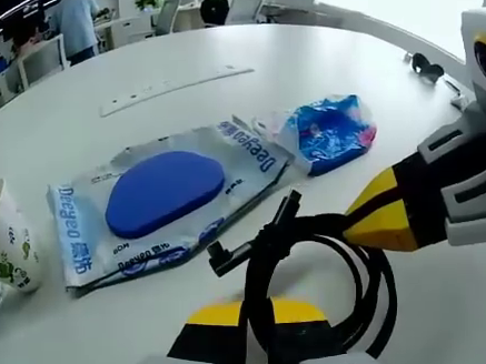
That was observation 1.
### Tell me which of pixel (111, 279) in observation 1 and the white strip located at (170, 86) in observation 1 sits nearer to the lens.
pixel (111, 279) in observation 1

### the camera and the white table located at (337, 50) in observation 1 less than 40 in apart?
yes

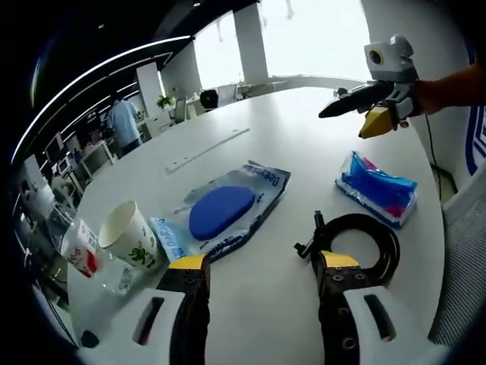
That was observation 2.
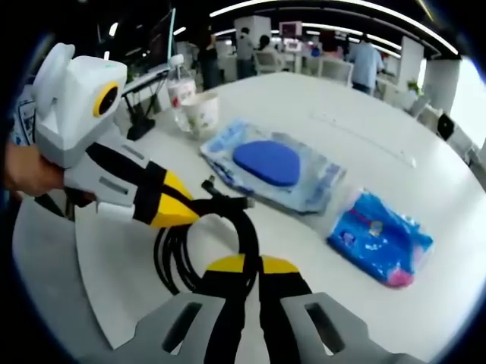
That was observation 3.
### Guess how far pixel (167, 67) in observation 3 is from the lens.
14.9 in

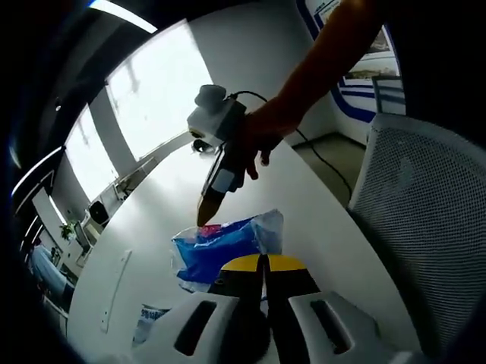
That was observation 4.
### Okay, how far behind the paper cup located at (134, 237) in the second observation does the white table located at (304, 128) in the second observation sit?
12.2 in

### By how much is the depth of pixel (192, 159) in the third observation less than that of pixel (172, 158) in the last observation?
41.7 in

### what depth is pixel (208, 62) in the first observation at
18.2 in

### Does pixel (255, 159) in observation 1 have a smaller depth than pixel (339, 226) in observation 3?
no

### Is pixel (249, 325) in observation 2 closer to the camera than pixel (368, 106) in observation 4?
yes

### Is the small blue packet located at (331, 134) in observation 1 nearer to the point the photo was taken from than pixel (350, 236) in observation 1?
no

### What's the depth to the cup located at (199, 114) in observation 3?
9.9 in

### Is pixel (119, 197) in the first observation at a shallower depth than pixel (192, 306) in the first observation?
no

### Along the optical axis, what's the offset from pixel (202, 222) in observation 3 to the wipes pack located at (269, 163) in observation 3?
1.7 in

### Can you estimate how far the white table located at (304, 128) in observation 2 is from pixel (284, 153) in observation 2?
6.9 in

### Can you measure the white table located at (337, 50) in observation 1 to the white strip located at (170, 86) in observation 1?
23.3 in

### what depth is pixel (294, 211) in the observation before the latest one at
7.2 in

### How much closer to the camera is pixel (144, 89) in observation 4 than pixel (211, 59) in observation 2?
54.2 in

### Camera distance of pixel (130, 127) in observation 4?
75.1 in

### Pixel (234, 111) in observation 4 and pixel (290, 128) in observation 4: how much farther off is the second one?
1.4 in

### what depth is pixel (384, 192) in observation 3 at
7.4 in

